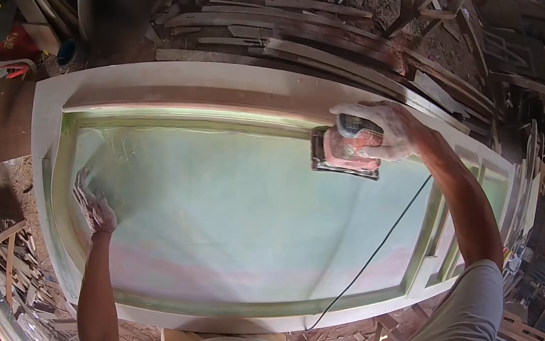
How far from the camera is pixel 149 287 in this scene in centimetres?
47.5

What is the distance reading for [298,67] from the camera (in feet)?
3.654

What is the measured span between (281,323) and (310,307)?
0.356 feet

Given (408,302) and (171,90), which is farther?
(408,302)

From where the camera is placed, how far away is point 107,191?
42.5cm

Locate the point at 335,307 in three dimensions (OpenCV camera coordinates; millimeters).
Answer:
(214, 451, 611)

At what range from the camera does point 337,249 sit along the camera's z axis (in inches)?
22.28

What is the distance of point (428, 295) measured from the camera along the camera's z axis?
66.3 cm

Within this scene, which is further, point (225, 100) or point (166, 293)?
point (166, 293)

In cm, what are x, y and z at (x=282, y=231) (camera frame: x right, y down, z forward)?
(2.5, 15.0, 52.9)

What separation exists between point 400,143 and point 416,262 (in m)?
0.590

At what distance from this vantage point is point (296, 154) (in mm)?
503

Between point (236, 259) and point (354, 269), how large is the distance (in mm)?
360

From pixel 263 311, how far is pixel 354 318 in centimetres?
35.4

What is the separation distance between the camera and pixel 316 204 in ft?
1.741

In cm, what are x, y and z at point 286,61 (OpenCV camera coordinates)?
(7.8, -58.9, 109.2)

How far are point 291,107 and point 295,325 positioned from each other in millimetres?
656

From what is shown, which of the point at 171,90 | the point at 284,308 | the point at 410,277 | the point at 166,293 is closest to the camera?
the point at 171,90

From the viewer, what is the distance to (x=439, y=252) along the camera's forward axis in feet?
2.220

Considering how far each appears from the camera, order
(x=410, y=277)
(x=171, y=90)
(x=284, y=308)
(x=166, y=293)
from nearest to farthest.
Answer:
(x=171, y=90) → (x=166, y=293) → (x=284, y=308) → (x=410, y=277)

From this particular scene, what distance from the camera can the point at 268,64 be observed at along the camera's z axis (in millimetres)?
1098

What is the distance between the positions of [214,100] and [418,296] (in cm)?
101.3
